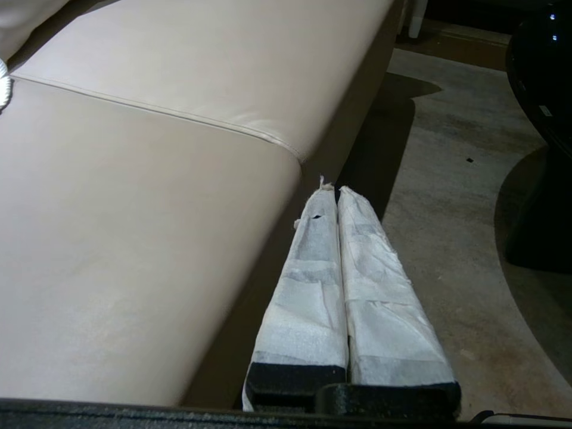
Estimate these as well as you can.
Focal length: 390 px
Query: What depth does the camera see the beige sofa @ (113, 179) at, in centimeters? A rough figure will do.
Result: About 43 cm.
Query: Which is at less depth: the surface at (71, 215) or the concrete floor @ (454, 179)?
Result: The surface at (71, 215) is closest.
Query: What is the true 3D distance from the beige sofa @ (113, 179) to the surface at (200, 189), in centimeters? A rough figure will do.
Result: Somewhere around 10 cm.
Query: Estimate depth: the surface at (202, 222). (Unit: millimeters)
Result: About 387 mm from the camera.
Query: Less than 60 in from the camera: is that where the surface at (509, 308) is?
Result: Yep.
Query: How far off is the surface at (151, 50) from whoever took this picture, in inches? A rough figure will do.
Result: The surface at (151, 50) sits about 25 in away.
